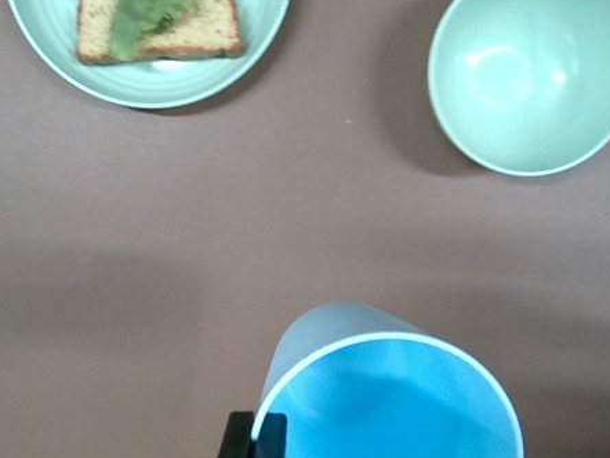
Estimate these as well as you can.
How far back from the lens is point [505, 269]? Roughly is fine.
approximately 42 cm
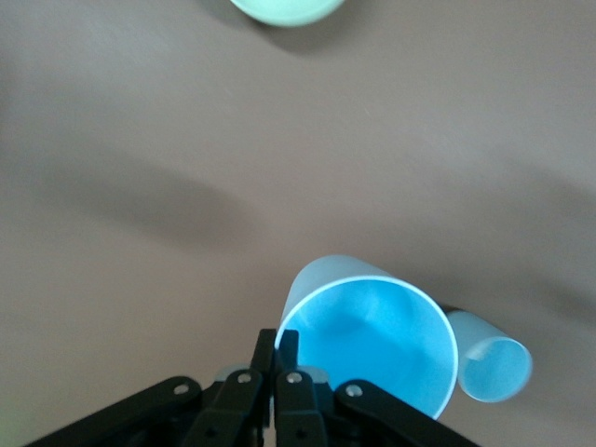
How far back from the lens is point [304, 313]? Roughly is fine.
approximately 23 cm
